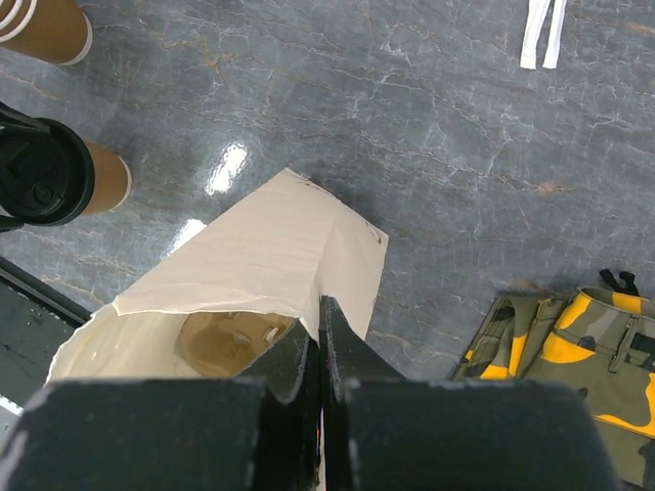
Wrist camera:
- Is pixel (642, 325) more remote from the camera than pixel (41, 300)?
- no
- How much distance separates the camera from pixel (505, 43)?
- 38.8 cm
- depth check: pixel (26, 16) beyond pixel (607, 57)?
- no
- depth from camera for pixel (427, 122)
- 40.0 cm
